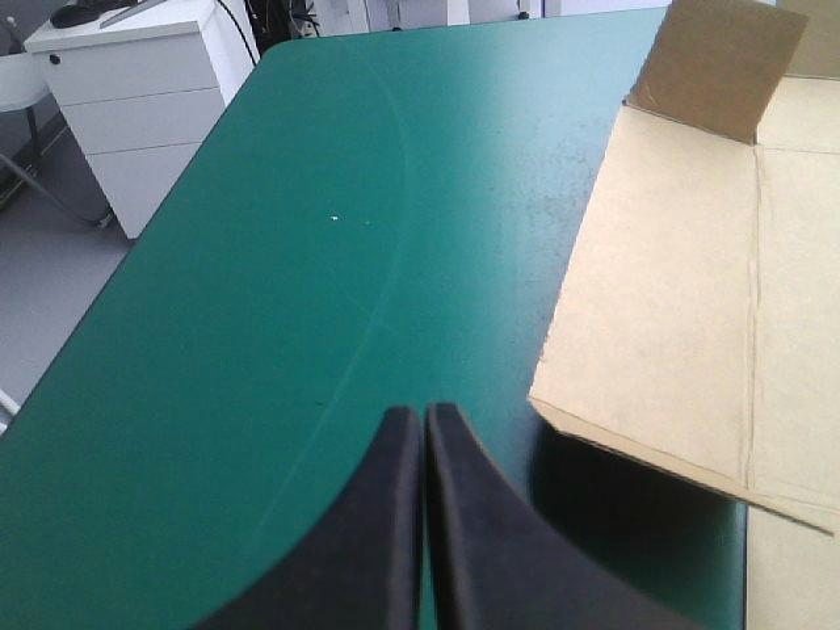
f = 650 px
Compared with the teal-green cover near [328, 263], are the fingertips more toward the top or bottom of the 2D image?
bottom

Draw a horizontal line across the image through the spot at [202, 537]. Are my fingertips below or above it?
above

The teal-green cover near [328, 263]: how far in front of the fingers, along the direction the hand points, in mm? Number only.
307

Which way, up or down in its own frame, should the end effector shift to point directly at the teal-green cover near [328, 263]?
down

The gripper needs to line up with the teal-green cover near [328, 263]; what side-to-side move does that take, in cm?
left: 5.6

